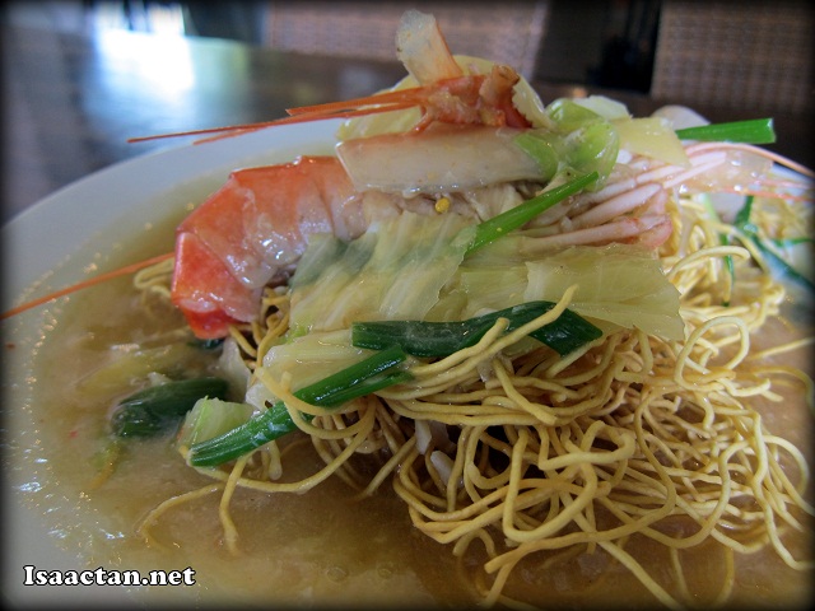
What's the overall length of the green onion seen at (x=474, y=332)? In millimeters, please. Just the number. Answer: 42
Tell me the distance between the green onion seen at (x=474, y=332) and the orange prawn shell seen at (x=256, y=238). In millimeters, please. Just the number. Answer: 60
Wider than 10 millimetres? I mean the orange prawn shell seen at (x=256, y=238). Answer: yes
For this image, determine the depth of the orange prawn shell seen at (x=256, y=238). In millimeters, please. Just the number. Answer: 166
